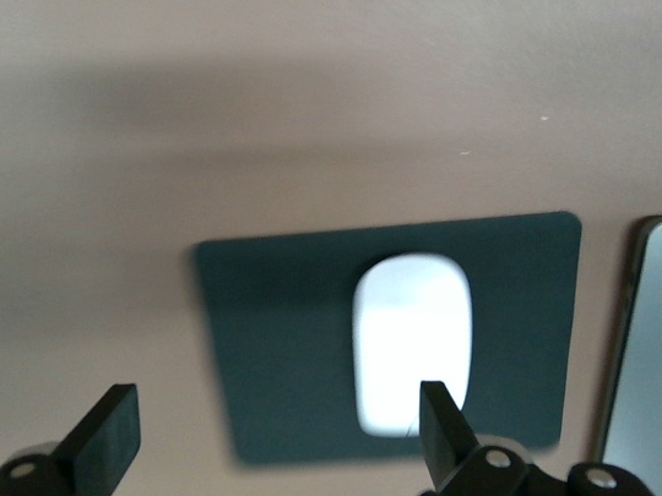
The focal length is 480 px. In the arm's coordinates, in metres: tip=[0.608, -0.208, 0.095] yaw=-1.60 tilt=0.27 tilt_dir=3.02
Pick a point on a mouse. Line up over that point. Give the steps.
Mouse: at (412, 334)
Where the gripper would land: (297, 258)
Offset right in the picture ≈ 0.065 m
Offset up in the picture ≈ -0.046 m
Picture right, in the arm's axes = (cos(yaw), sin(yaw)) = (cos(-1.60), sin(-1.60)) = (-0.029, -1.000)
Picture up, in the arm's axes = (-sin(yaw), cos(yaw)) = (1.000, -0.029)
Move = offset right × picture right + offset up × picture up = 0.065 × (-0.029, -1.000) + (-0.046) × (1.000, -0.029) = (-0.048, -0.064) m
Goal = tip + move = (0.608, -0.208) + (-0.048, -0.064) = (0.560, -0.272) m
Length of the move = √((-0.048)² + (-0.064)²) = 0.080 m
Already lined up (within 0.02 m)? 0.080 ≥ 0.02, so no
